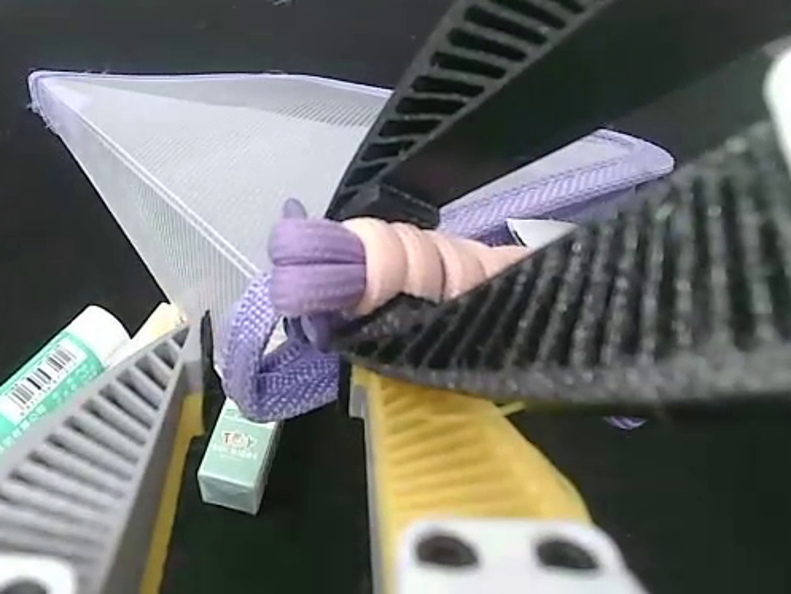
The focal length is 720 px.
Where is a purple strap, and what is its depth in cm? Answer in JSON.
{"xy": [261, 354], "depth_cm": 13.3}
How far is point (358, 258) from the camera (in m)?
0.107
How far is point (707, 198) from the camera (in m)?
0.065
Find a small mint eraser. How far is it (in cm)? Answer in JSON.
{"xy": [237, 453], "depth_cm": 19.8}
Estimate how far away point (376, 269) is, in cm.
10.7
